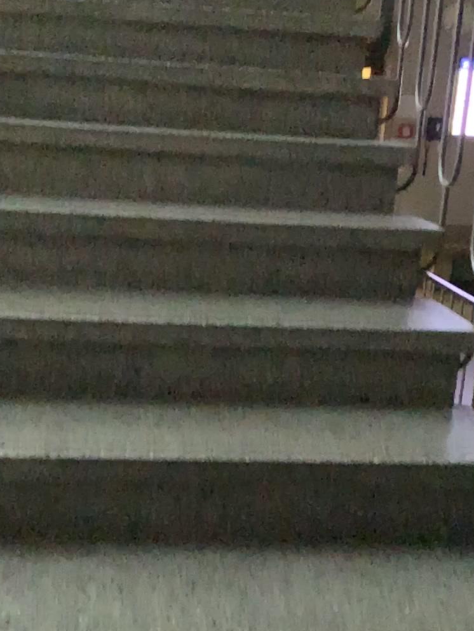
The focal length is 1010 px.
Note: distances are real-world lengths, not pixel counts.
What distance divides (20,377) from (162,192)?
2.24 ft

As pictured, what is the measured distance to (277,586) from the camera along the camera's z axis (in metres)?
1.53

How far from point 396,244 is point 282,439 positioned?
0.72 meters

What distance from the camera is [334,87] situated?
2.80m

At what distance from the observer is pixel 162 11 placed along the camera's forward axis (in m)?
3.08

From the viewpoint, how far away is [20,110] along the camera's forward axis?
2.50 metres

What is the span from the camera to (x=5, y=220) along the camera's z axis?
2125 millimetres

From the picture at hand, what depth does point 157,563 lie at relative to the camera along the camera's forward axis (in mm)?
1593

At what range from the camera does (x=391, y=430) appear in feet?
5.96

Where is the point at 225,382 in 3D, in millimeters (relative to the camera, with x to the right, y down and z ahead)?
(-23, 128, 1915)

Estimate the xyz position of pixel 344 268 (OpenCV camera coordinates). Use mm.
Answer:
(236, -104, 2240)

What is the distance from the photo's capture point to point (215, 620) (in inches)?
55.2

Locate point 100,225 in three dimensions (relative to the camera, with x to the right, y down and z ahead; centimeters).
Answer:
(-29, -19, 215)

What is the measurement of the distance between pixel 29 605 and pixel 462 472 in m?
0.72

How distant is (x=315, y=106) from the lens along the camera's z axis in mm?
2731

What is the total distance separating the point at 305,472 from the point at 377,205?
3.29ft
